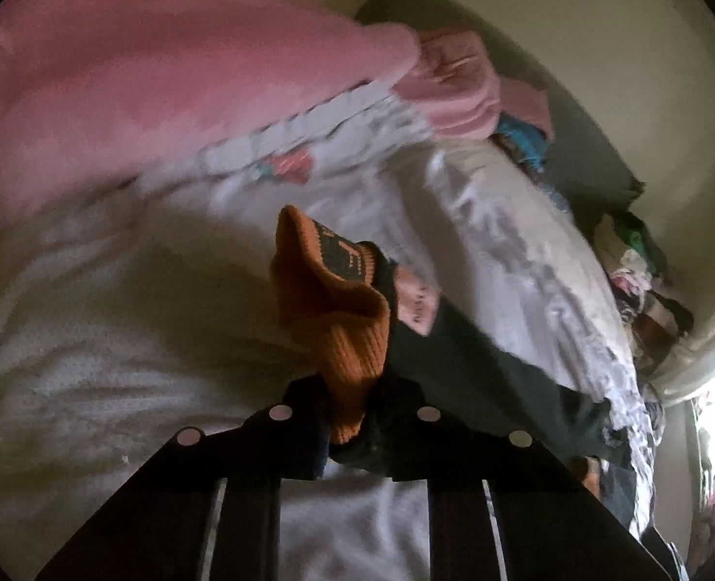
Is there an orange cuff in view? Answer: Yes.
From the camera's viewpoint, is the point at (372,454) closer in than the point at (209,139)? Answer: Yes.
